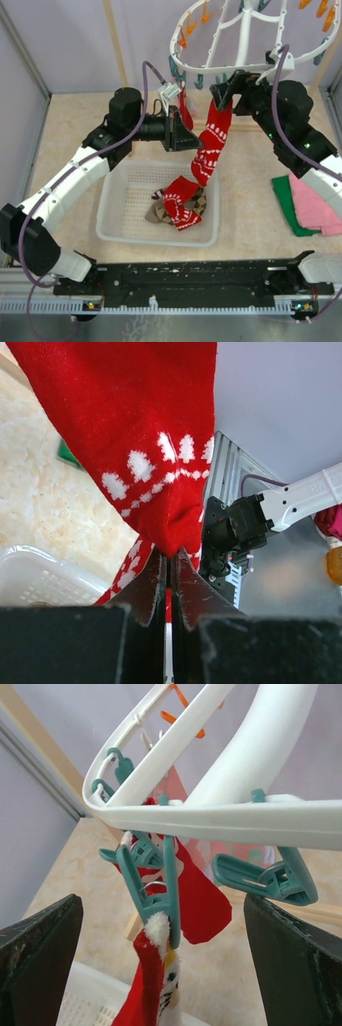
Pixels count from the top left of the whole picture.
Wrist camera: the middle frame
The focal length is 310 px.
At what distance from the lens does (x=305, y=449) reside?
782 millimetres

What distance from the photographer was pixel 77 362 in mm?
111

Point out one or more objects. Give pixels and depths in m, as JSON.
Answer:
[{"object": "red sock", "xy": [140, 435], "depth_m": 0.121}]

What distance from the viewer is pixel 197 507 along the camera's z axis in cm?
14.0

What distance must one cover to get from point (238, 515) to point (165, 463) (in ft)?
1.395

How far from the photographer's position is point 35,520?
437 millimetres

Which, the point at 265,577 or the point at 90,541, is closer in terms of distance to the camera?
the point at 90,541

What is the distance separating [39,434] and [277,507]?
1.318 feet

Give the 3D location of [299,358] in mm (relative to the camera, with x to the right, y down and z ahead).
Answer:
(259, -312, 616)

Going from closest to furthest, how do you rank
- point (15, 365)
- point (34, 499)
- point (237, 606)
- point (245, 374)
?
point (34, 499)
point (15, 365)
point (237, 606)
point (245, 374)

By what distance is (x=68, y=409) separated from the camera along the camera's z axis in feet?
0.378

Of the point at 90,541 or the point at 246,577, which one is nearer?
the point at 90,541

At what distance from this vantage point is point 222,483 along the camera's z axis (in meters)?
0.725

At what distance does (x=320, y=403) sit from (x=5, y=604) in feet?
2.333

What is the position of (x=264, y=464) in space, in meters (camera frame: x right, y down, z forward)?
(0.258, -0.134, 0.846)

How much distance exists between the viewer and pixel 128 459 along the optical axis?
12.3 centimetres

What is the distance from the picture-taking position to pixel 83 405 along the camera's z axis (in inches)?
4.57

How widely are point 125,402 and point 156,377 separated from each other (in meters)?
0.015
